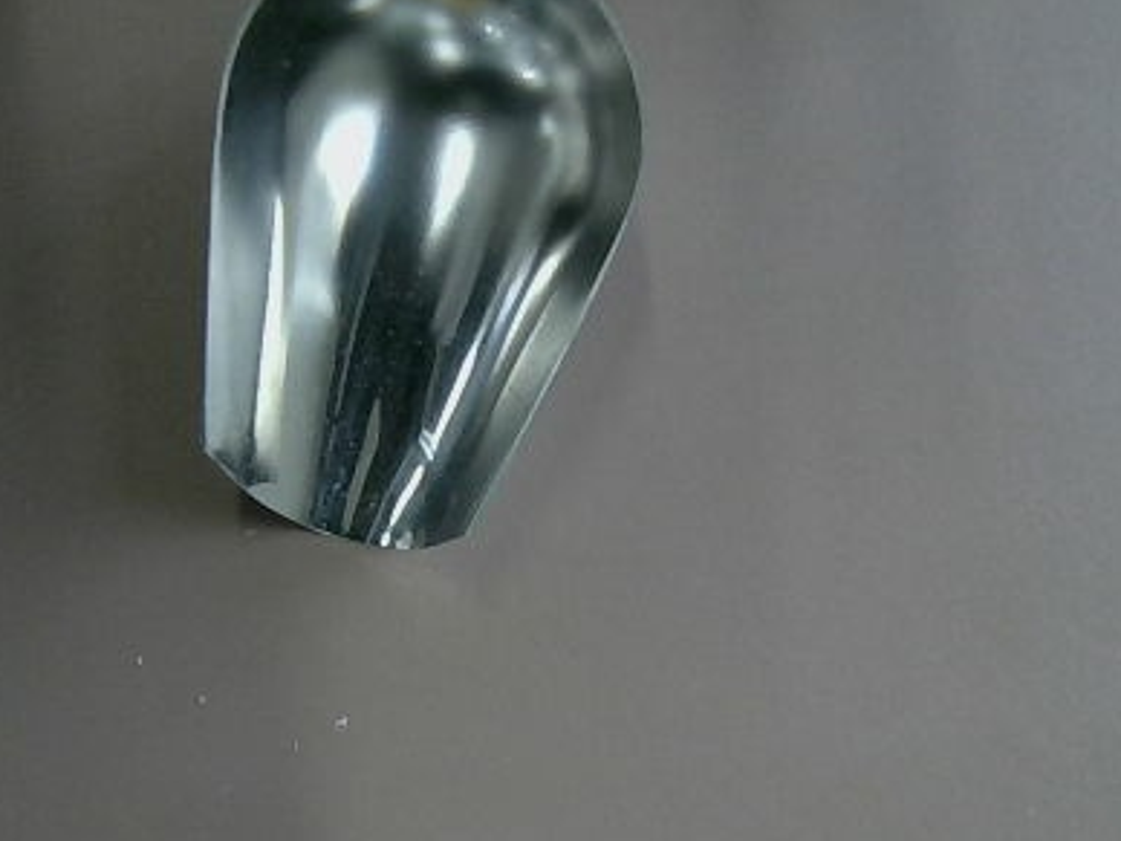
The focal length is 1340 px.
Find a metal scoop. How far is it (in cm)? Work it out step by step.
Position in the image: (423, 226)
Edges: (213, 200), (622, 222)
Size in pixels = sqrt((622 - 213)^2 + (222 - 200)^2) = 410 px
Real size ≈ 9.4 cm
Depth = focal length * real size / size in pixels = 1340 * 9.4 / 410 = 30.7 cm
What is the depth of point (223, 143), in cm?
30.5
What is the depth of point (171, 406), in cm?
34.1
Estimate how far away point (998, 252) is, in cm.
35.1
